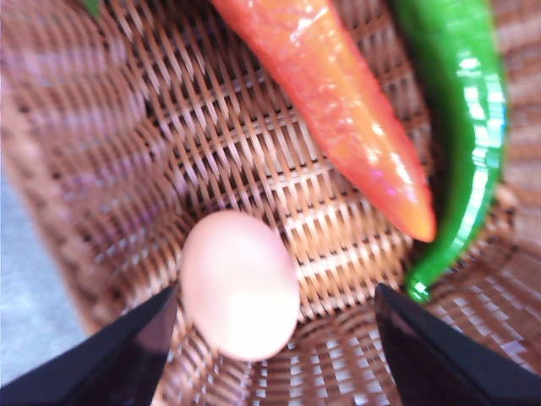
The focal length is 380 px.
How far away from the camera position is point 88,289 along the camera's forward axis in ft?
0.399

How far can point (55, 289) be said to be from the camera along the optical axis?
186 millimetres

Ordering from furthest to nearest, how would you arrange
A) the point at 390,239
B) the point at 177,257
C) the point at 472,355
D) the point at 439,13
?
the point at 390,239 > the point at 177,257 > the point at 439,13 > the point at 472,355

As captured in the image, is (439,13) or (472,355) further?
(439,13)

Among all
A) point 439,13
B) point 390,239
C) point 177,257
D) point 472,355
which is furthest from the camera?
point 390,239

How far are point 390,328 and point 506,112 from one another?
90 millimetres

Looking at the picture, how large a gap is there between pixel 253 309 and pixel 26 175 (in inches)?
3.32

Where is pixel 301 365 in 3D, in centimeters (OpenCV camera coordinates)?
(0.9, 7.3, 17.1)

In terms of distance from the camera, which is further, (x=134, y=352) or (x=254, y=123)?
(x=254, y=123)

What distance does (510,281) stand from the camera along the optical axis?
0.544 ft

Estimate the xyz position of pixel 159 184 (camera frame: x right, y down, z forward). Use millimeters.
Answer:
(-50, -7, 159)

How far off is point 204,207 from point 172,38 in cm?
7.2

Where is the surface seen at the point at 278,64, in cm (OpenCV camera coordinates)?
(-0.1, -4.8, 13.3)

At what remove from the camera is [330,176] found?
0.172m

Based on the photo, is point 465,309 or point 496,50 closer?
point 496,50

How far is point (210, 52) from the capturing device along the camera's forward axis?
0.159 meters

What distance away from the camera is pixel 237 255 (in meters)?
0.143

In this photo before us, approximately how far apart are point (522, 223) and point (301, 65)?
0.394 feet

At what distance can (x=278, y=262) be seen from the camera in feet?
0.481

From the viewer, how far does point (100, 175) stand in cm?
13.2

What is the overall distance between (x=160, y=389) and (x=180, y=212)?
70 mm

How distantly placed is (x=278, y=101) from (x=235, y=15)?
0.043 m

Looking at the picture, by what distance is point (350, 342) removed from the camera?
172 mm
